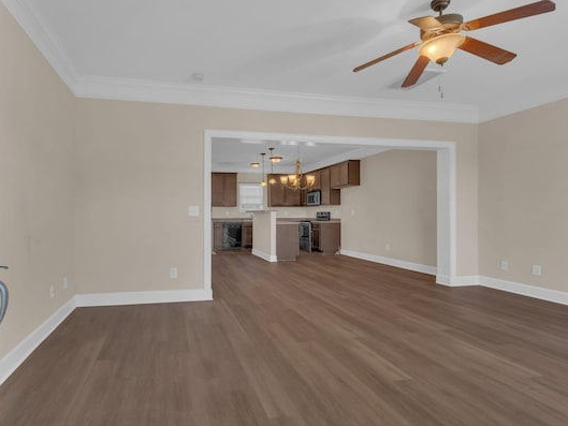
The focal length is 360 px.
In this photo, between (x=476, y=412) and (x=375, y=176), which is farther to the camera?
(x=375, y=176)

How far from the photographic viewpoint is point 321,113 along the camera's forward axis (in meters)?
4.58

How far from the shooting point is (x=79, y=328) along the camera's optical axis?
9.98 feet

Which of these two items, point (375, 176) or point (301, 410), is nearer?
point (301, 410)

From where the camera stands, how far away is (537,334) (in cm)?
314

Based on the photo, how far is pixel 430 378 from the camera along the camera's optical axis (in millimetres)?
2272

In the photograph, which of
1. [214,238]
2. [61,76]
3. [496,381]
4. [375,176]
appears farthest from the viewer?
[214,238]

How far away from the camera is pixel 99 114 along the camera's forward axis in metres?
3.83

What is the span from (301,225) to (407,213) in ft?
11.4

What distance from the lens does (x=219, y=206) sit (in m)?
10.2

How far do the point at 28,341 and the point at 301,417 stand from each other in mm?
2028

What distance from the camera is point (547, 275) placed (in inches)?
173

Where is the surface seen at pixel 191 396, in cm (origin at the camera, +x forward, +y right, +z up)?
(198, -52, -102)

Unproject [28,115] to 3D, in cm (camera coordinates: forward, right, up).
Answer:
(249, -186, 71)

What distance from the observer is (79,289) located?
3.75 metres

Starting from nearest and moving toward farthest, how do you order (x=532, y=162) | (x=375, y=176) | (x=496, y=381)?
(x=496, y=381), (x=532, y=162), (x=375, y=176)

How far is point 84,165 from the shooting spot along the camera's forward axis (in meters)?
3.78

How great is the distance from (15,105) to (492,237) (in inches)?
216

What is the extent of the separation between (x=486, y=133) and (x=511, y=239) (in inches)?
58.8

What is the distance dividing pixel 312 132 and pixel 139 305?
2.92m

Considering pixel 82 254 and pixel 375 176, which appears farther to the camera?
pixel 375 176

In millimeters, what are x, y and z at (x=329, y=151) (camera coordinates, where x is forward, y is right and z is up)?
(8278, 1021, 1410)

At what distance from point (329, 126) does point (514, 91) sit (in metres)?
2.23
